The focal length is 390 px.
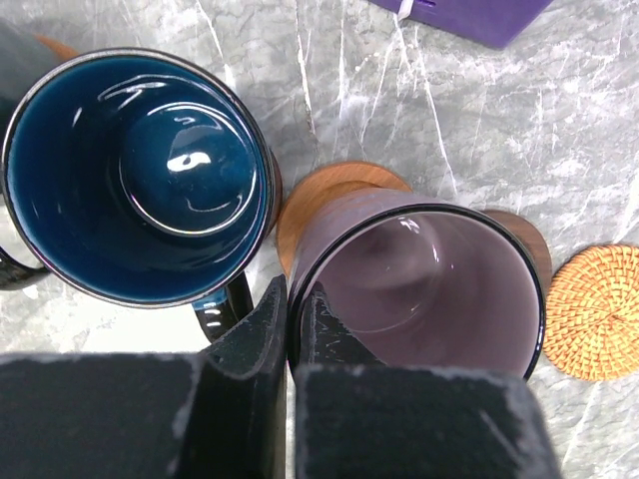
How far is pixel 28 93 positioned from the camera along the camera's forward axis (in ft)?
0.400

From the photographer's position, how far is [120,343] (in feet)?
0.782

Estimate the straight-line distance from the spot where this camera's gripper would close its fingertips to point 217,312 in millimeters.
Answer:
36

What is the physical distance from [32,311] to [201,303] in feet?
0.483

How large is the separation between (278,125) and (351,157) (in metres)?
0.046

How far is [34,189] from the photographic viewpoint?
136 millimetres

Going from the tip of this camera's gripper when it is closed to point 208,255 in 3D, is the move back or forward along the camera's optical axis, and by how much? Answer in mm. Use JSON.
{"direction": "forward", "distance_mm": 46}

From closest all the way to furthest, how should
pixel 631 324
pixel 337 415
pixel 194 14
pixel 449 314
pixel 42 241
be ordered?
pixel 337 415 → pixel 42 241 → pixel 449 314 → pixel 194 14 → pixel 631 324

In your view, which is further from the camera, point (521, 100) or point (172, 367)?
point (521, 100)

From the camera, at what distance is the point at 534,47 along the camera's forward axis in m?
0.226

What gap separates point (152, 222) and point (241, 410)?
0.599 feet

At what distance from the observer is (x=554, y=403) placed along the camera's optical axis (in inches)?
10.97

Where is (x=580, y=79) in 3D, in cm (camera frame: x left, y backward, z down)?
(-15.8, -23.3, -9.8)

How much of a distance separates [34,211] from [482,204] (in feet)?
0.751

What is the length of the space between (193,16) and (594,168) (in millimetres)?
255

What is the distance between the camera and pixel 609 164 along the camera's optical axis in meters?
0.245

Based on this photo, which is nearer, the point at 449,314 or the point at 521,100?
the point at 449,314

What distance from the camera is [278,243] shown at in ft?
0.752

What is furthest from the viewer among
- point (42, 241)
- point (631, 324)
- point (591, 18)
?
point (631, 324)

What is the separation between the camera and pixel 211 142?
0.203 meters

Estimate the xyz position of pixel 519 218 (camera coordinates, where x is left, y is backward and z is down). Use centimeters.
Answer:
(-12.5, -24.1, -1.5)

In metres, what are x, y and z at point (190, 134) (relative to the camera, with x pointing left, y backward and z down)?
(0.066, -0.201, -0.056)

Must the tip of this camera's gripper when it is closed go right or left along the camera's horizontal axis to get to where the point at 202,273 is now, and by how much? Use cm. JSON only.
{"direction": "left", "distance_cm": 4.2}

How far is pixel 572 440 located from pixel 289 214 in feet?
0.885

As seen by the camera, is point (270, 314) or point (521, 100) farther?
point (521, 100)

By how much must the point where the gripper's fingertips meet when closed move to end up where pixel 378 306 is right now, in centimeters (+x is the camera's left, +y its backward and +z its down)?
(-3.7, -4.8, 1.5)

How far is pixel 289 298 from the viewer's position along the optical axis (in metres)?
0.123
